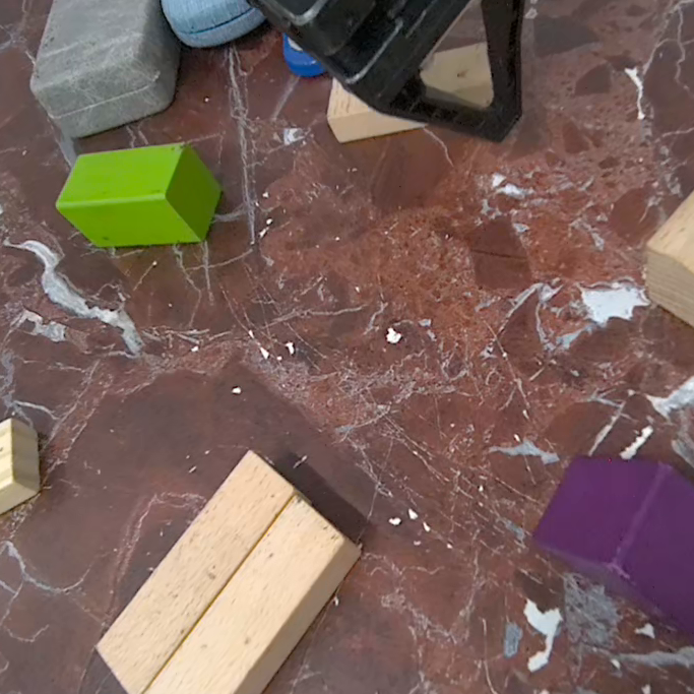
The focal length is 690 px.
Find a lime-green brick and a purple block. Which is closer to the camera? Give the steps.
Lime-green brick: pixel (137, 196), depth: about 29.1 cm
Purple block: pixel (652, 552), depth: about 17.2 cm
Comparison: 17.2 < 29.1
Answer: purple block
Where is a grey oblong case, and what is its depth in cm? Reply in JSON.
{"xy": [104, 34], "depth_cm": 35.2}
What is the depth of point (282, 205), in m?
0.306
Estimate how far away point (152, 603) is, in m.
0.219
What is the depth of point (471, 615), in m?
0.203
